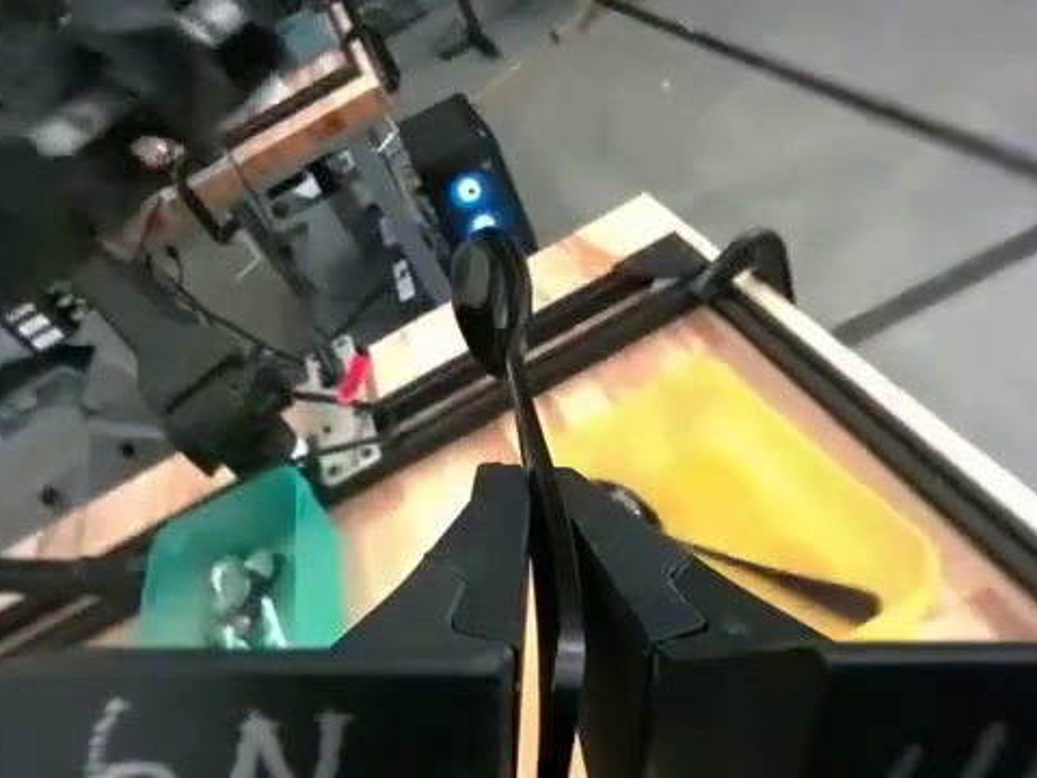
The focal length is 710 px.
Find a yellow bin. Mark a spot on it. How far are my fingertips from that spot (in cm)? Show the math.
Where the fingertips would meet: at (550, 503), depth: about 10.9 cm
Yellow bin: at (748, 489), depth: about 42.1 cm
Ahead = object depth - fingertip depth = 42.1 - 10.9 = 31.2 cm
Right of the fingertips: about 15.0 cm
Down from the fingertips: about 4.5 cm
Distance = sqrt(ahead^2 + right^2 + down^2) = sqrt(31.2^2 + 15.0^2 + 4.5^2) = 34.9 cm
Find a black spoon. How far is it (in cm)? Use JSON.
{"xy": [847, 601], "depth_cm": 34.9}
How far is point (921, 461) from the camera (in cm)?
37.1
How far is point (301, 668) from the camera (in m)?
0.03
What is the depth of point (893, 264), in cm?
161.3
